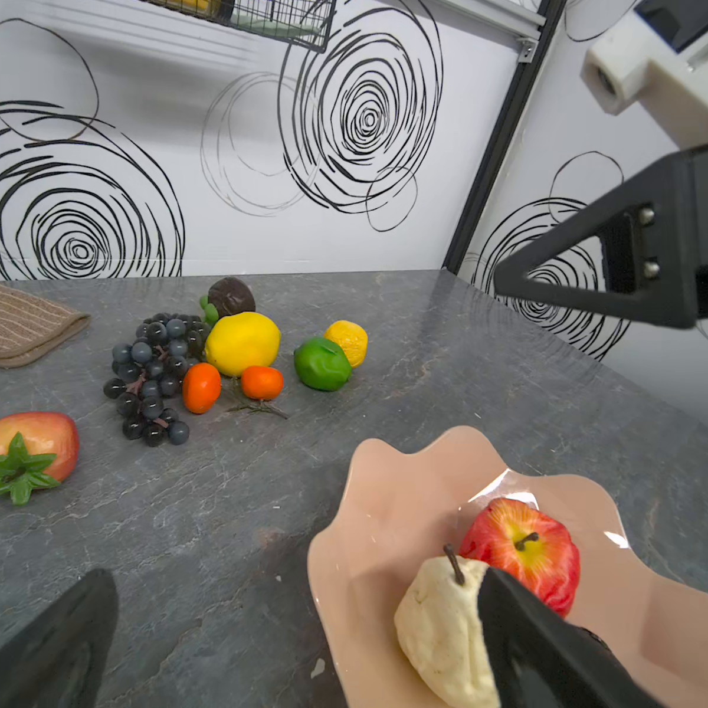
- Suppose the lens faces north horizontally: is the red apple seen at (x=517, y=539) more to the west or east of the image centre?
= east
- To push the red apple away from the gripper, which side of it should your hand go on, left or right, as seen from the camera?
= left
